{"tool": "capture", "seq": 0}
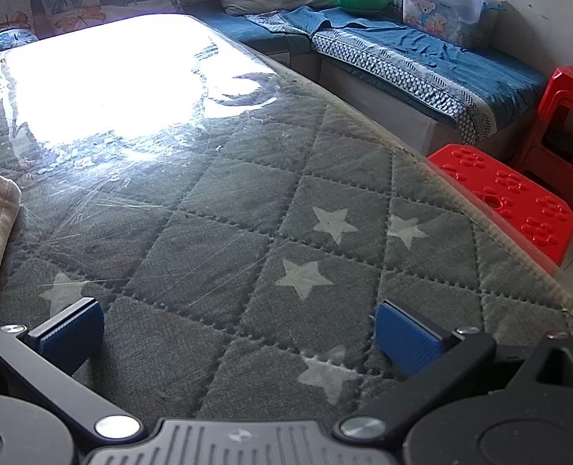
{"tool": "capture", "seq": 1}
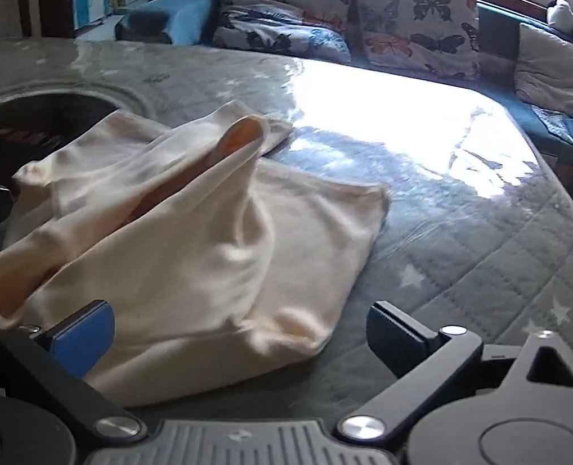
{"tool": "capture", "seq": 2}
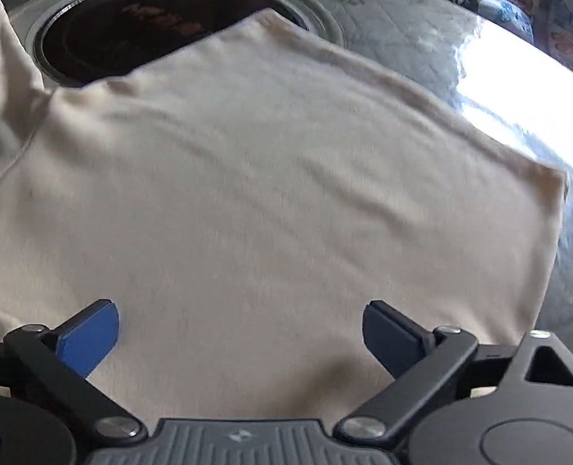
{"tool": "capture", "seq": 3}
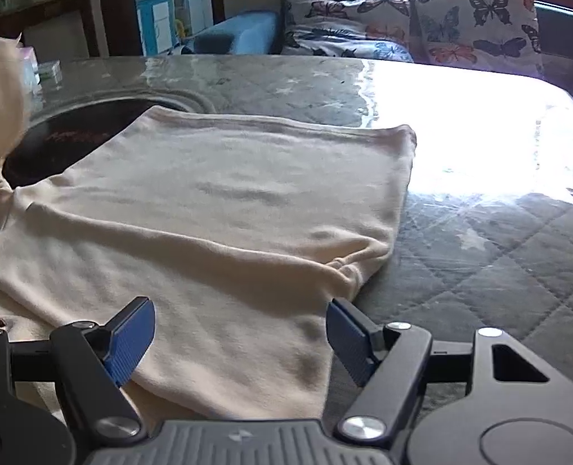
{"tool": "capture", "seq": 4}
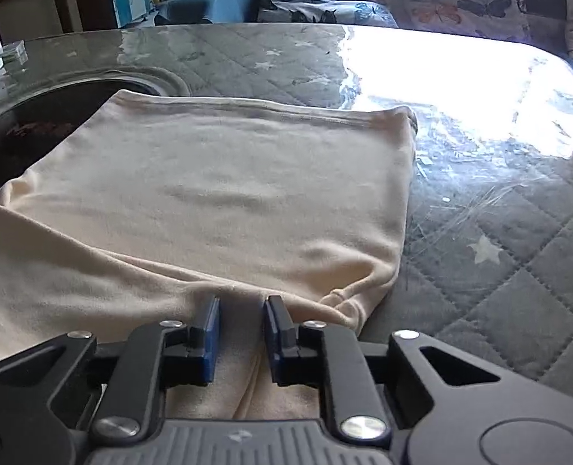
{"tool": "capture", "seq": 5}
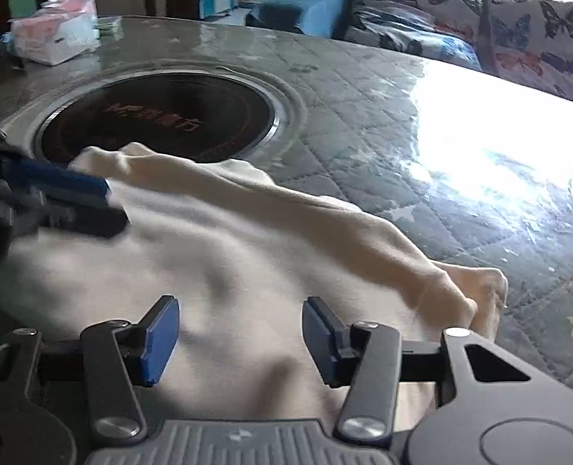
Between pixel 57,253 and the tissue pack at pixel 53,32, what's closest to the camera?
pixel 57,253
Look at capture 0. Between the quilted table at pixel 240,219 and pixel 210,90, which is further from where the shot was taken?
pixel 210,90
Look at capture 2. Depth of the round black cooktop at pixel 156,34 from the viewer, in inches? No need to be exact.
12 inches
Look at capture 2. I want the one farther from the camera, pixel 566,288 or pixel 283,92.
pixel 283,92
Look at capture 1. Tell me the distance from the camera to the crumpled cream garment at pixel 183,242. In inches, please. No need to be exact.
9 inches
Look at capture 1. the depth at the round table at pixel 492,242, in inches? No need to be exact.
12 inches
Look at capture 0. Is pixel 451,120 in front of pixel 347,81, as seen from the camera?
yes
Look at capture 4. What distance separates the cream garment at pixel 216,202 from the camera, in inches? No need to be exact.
10 inches
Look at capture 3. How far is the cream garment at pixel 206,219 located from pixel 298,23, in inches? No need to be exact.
71 inches
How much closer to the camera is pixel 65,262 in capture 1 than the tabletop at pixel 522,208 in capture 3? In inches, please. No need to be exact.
4 inches
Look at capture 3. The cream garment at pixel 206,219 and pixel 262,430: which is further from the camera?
the cream garment at pixel 206,219
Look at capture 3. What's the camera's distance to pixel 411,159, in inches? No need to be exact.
13 inches
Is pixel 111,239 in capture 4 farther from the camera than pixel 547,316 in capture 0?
yes
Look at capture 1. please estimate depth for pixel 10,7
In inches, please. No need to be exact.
73 inches
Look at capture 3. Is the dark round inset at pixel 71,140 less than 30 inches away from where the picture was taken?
yes
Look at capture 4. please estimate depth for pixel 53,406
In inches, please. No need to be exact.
2 inches
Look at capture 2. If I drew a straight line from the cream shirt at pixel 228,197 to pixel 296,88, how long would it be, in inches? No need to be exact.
4 inches
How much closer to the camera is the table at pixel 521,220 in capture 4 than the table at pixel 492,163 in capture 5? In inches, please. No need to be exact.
4 inches
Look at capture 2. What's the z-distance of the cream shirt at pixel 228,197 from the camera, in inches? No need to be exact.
8 inches
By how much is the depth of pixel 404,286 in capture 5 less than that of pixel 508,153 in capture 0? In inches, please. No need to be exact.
46 inches
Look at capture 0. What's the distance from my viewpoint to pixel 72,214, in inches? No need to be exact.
7 inches
